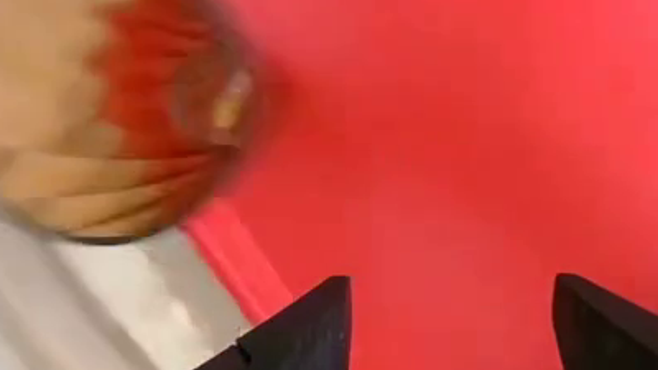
**distance from camera to the spot at pixel (632,189)?**
0.309 m

**From the camera, how far is the spot at pixel (270,293)?**
0.330 m

**For this image, determine the depth of the spot at pixel (400,224).**
0.324 m

**How far do you reckon the spot at pixel (301,137) is from the spot at pixel (400,224)?**
0.079 m

